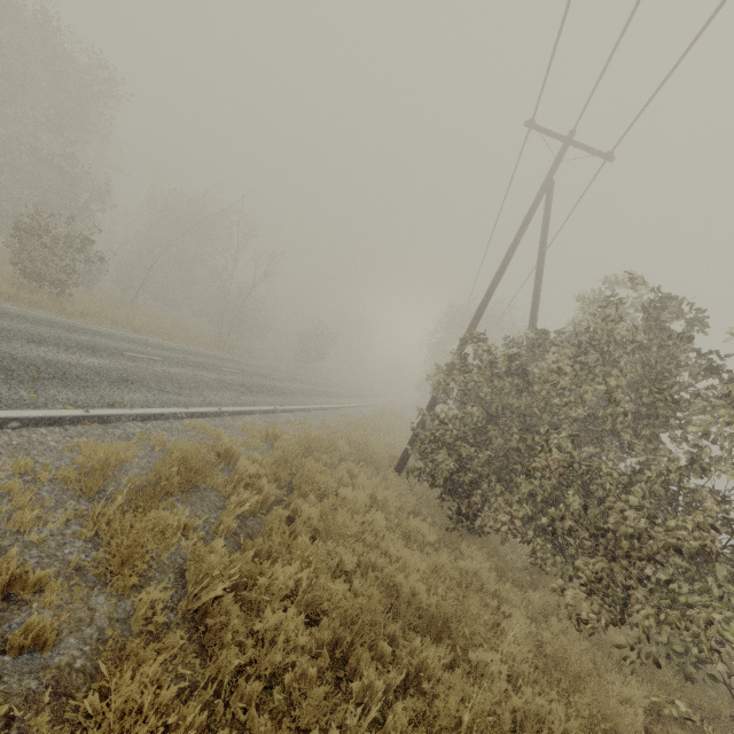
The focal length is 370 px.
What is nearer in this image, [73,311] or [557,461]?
[557,461]

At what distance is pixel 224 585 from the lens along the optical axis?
3.58 metres

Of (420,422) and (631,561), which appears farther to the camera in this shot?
(420,422)

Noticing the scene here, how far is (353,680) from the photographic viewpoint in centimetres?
350

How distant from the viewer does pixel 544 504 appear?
7051mm

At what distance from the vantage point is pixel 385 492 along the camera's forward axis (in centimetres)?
777

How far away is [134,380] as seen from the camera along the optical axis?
340 inches

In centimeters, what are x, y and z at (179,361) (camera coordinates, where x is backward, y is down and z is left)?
(-1298, -18, 663)

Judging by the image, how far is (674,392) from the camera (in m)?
6.11

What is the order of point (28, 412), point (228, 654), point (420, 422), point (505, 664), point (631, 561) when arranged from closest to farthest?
point (228, 654) → point (505, 664) → point (631, 561) → point (28, 412) → point (420, 422)

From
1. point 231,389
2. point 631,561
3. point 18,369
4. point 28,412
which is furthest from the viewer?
point 231,389

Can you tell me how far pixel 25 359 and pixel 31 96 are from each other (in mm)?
22042

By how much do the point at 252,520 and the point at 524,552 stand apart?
5.94 metres

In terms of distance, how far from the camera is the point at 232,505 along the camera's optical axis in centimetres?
492

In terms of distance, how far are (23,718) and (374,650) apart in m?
2.94

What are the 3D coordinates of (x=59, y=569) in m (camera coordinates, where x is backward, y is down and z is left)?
(-3.15, 1.74, 2.64)

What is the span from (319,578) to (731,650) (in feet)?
17.5

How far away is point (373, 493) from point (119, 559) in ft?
18.9

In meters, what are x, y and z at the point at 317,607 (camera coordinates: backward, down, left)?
(-4.24, 2.77, 0.58)

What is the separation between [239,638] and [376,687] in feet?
4.39

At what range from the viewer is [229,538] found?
4684 mm

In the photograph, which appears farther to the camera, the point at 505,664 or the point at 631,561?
the point at 631,561

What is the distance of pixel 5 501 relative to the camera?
3566 millimetres
